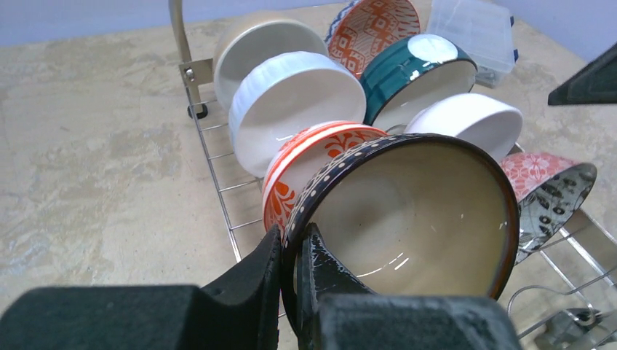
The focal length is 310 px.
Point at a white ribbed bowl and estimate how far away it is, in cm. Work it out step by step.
Location: (298, 91)
Edges: (231, 137), (348, 72)
Size in the image = sqrt((348 - 231)^2 + (137 - 72)^2) = 134 px
Real size: about 9.9 cm
Depth = focal length * real size / size in the image = 310 * 9.9 / 134 = 22.9 cm
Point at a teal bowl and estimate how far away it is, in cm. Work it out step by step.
Location: (423, 71)
Edges: (367, 104), (461, 50)
Size in the image = sqrt((461 - 367)^2 + (104 - 50)^2) = 108 px
Real size: about 8.8 cm
Depth = focal length * real size / size in the image = 310 * 8.8 / 108 = 25.3 cm
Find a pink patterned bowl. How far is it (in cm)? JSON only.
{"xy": [549, 173], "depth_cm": 19.1}
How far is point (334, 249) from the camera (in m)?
0.17
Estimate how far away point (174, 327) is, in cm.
3.4
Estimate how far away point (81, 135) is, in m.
0.34
